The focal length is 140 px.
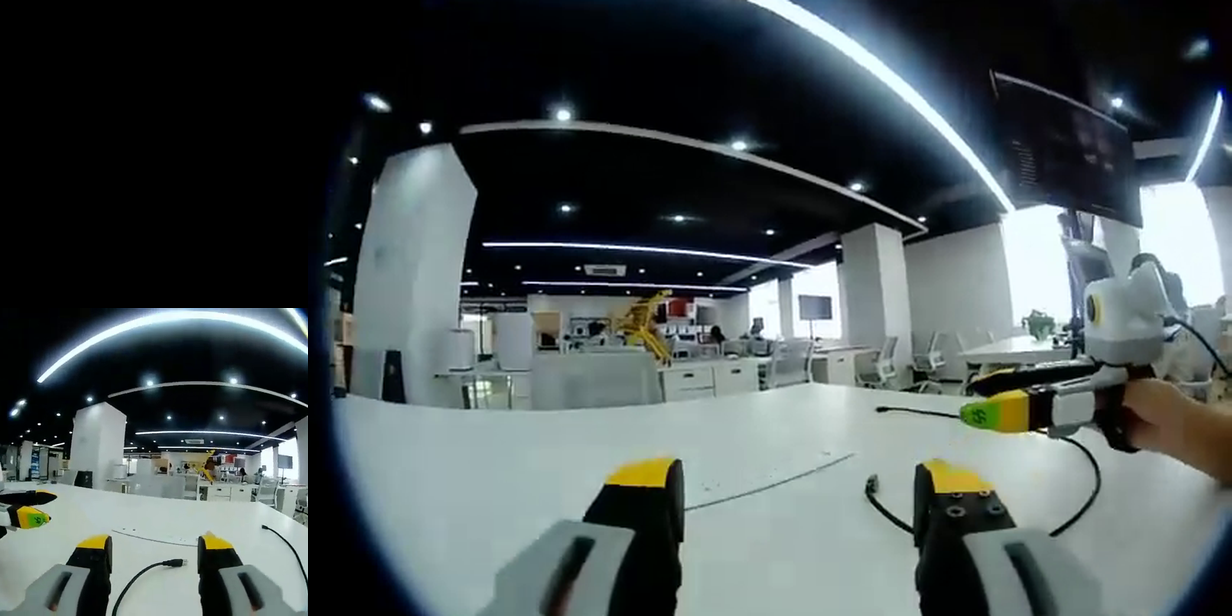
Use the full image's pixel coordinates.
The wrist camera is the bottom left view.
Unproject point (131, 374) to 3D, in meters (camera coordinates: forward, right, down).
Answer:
(2.264, -0.433, -1.759)

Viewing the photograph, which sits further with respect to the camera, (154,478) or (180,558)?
(154,478)

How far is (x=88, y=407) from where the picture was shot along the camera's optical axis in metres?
2.88

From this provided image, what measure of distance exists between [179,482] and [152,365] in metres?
2.22

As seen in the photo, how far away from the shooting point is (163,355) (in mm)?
1778

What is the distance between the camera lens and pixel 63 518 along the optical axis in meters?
0.40

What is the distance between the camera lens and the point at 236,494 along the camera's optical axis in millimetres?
1890

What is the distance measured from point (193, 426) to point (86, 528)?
4.87 m

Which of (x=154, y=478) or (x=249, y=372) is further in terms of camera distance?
(x=249, y=372)

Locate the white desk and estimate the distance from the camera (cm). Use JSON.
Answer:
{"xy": [139, 513], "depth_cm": 55.8}

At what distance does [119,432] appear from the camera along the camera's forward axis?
3350 mm

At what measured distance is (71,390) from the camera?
2497mm

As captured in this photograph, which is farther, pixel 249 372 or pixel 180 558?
pixel 249 372

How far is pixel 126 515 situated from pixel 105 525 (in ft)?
0.43

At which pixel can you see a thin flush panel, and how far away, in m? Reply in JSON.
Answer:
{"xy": [152, 536], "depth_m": 0.343}

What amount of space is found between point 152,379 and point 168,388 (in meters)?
0.48

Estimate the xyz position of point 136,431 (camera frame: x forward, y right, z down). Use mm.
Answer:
(5223, -689, -1199)

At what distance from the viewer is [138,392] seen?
2.95 m

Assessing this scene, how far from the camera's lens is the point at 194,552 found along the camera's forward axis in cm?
26.2
